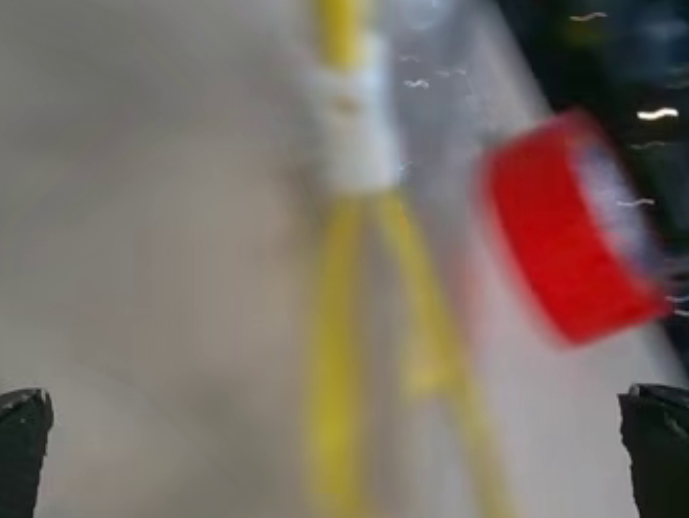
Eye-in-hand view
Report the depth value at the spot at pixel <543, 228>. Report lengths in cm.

Roughly 37.8 centimeters from the viewpoint.

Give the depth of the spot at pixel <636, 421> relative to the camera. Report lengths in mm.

Close to 99 millimeters.

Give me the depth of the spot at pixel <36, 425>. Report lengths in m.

Looks like 0.091 meters.

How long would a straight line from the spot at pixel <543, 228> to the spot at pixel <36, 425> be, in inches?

About 12.4 inches, straight-line.

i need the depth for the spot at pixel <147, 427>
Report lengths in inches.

Estimated at 5.3 inches.

